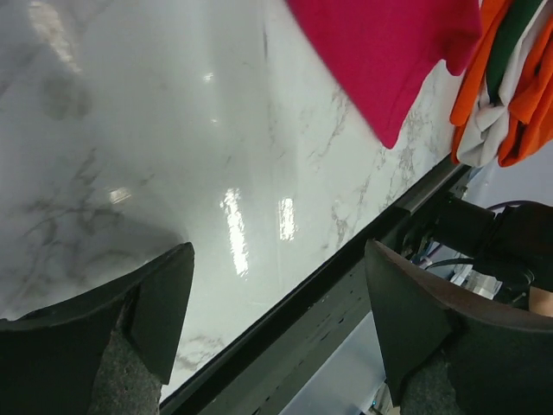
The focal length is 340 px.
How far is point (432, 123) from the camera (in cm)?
32.1
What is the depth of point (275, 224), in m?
0.198
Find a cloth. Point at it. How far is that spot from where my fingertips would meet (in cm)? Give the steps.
Where the fingertips would meet: pixel (277, 251), depth: about 14.9 cm
Cloth: pixel (486, 129), depth: about 35.2 cm
Forward = object depth - fingertip depth = 35.2 - 14.9 = 20.3 cm
Right of the fingertips: about 21.7 cm
Down from the fingertips: about -10.2 cm
Straight-line distance = sqrt(forward^2 + right^2 + down^2) = sqrt(20.3^2 + 21.7^2 + (-10.2)^2) = 31.4 cm
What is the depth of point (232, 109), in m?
0.141
